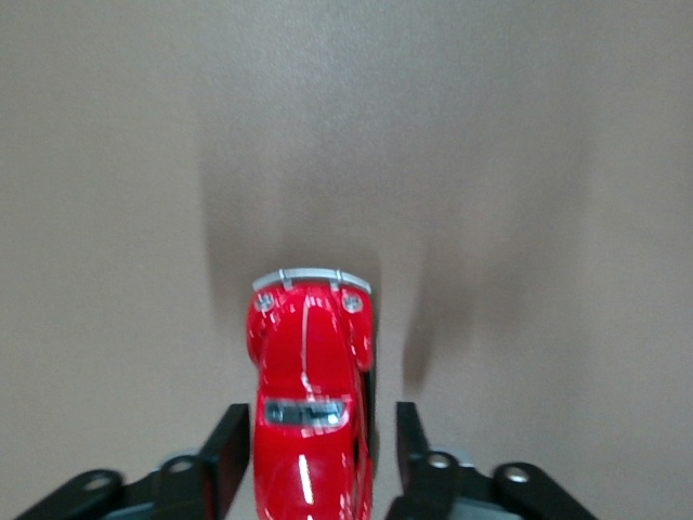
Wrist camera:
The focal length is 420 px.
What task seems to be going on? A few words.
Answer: Picking up a toy car
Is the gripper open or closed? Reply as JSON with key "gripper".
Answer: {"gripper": "open"}
Work out how far the toy seen at column 309, row 358 is from the camera's viewpoint. No need to be exact.
Answer: About 133 millimetres.
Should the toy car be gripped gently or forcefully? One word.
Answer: Gently
